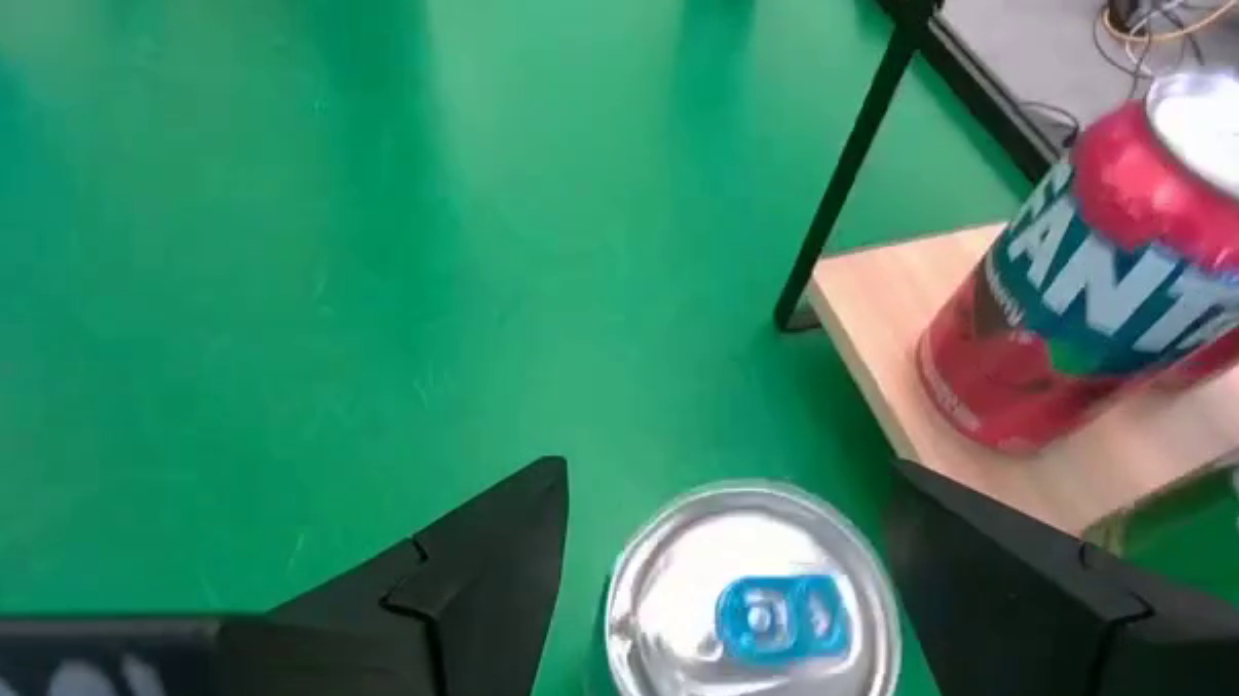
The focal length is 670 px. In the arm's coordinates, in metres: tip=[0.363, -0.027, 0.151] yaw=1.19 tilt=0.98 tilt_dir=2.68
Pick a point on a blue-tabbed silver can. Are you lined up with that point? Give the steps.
Blue-tabbed silver can: pixel (746, 629)
Spot straight below the gripper: (710, 530)
Offset right in the picture ≈ 0.005 m
Offset up in the picture ≈ -0.018 m
Picture right, in the arm's axes = (cos(yaw), sin(yaw)) = (cos(1.19), sin(1.19)) = (0.372, 0.928)
Picture up, in the arm's axes = (-sin(yaw), cos(yaw)) = (-0.928, 0.372)
Move = offset right × picture right + offset up × picture up = 0.005 × (0.372, 0.928) + (-0.018) × (-0.928, 0.372) = (0.019, -0.002) m
New position = tip + move = (0.363, -0.027) + (0.019, -0.002) = (0.382, -0.029) m
Distance to move = √(0.019² + (-0.002)²) = 0.019 m
Lined up (within 0.02 m)? 0.019 < 0.02, so yes
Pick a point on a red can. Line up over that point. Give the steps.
Red can: pixel (1157, 239)
Spot straight below the gripper: (710, 530)
Offset right in the picture ≈ 0.112 m
Offset up in the picture ≈ 0.073 m
Picture right, in the arm's axes = (cos(yaw), sin(yaw)) = (cos(1.19), sin(1.19)) = (0.372, 0.928)
Picture up, in the arm's axes = (-sin(yaw), cos(yaw)) = (-0.928, 0.372)
Move = offset right × picture right + offset up × picture up = 0.112 × (0.372, 0.928) + 0.073 × (-0.928, 0.372) = (-0.026, 0.131) m
New position = tip + move = (0.363, -0.027) + (-0.026, 0.131) = (0.337, 0.104) m
Distance to move = √((-0.026)² + 0.131²) = 0.134 m
Lined up to begin with (within 0.02 m)? 0.134 ≥ 0.02, so no
